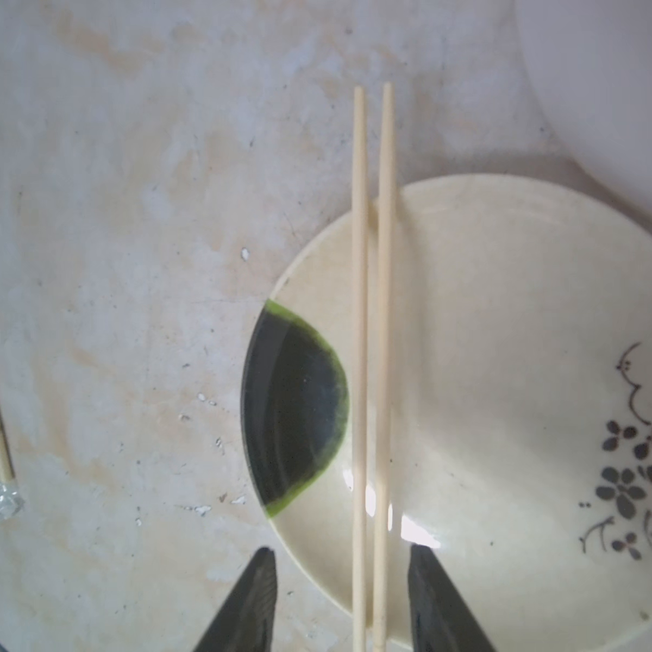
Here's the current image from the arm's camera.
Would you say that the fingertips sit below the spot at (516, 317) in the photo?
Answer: Yes.
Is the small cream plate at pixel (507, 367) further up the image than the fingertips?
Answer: Yes.
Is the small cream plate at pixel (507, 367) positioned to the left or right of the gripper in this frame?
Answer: Right.
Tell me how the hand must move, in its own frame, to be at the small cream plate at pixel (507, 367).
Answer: Right: 5.3 cm, up: 2.8 cm and forward: 4.3 cm.
